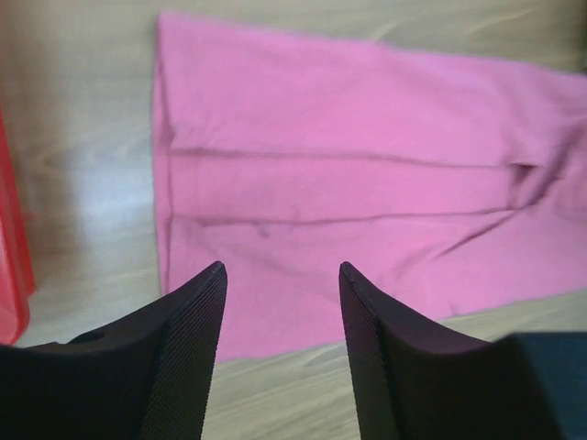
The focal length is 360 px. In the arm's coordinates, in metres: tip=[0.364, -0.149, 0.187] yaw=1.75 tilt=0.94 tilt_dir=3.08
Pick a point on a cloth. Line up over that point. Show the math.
Cloth: at (310, 153)
Spot straight below the gripper: (230, 252)
Offset right in the image ≈ 0.068 m
Offset up in the image ≈ 0.086 m
Image right, in the arm's axes = (cos(yaw), sin(yaw)) = (cos(1.75), sin(1.75)) = (-0.178, 0.984)
Image up, in the arm's axes = (-sin(yaw), cos(yaw)) = (-0.984, -0.178)
Move = offset right * image right + offset up * image up = 0.068 * (-0.178, 0.984) + 0.086 * (-0.984, -0.178) = (-0.097, 0.052) m
Goal = tip + move = (0.364, -0.149) + (-0.097, 0.052) = (0.267, -0.097) m
Length of the move = sqrt((-0.097)^2 + 0.052^2) = 0.110 m
Already lined up (within 0.02 m)? 0.110 >= 0.02, so no
